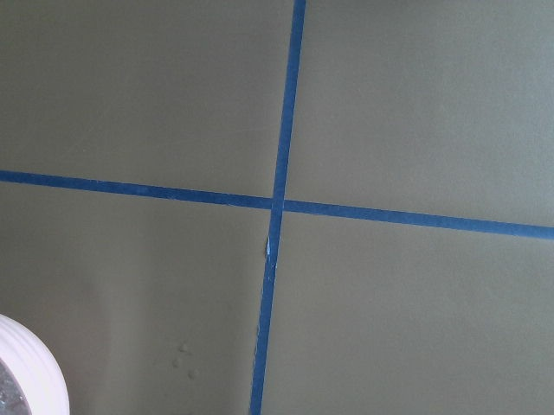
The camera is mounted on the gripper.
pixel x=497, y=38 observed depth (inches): 13.4
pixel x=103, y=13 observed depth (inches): 14.1
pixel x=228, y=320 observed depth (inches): 13.8
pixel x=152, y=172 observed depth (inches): 14.0
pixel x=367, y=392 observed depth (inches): 13.6
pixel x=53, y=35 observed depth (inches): 14.2
